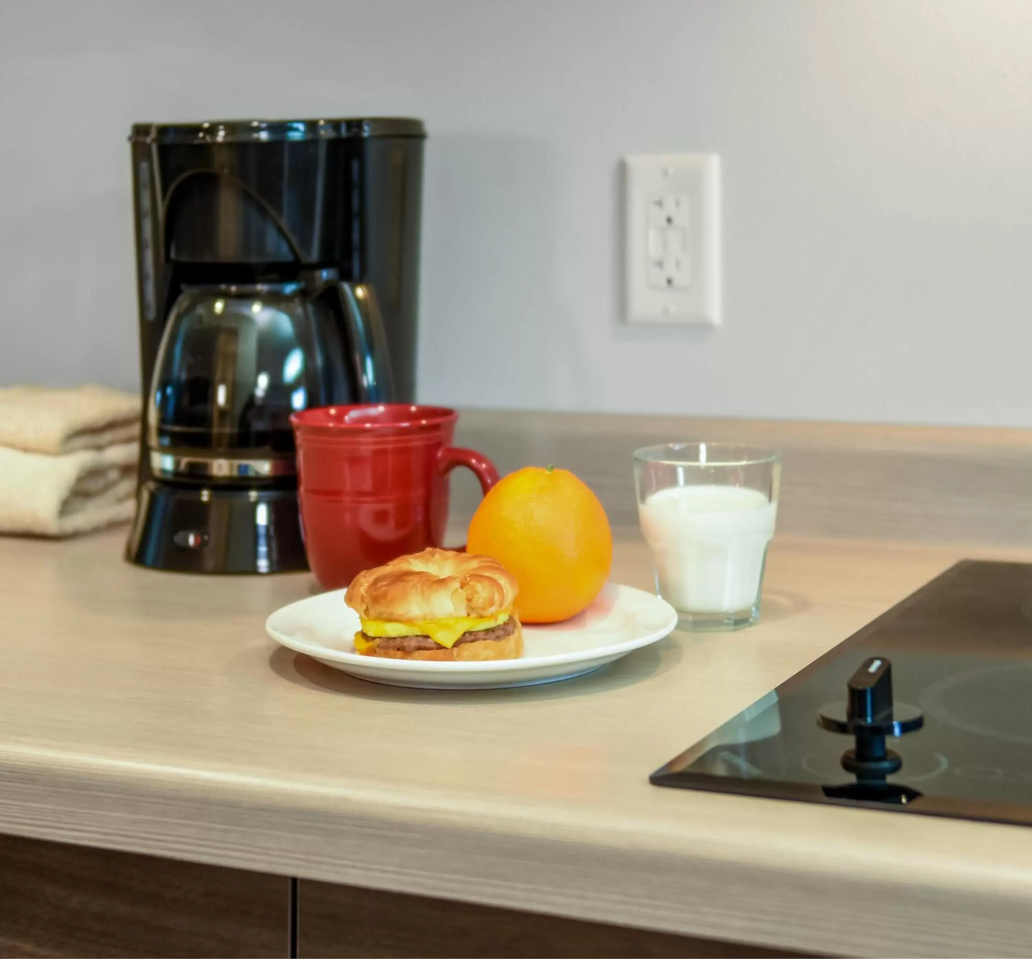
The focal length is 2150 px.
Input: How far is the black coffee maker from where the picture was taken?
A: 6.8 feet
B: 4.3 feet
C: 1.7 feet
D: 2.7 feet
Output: B
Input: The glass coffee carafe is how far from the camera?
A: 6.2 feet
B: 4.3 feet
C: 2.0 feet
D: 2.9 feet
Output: B
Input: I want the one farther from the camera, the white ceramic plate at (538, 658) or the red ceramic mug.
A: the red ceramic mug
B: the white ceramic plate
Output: A
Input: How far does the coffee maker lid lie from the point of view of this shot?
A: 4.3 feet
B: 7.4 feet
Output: A
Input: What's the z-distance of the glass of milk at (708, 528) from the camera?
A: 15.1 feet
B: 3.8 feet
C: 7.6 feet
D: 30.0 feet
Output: B
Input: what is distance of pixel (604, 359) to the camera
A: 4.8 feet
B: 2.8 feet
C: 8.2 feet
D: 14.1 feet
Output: A
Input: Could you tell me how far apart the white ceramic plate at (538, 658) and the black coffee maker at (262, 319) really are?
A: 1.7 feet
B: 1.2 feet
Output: B
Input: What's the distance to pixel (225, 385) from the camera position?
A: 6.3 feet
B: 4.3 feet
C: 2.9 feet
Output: B
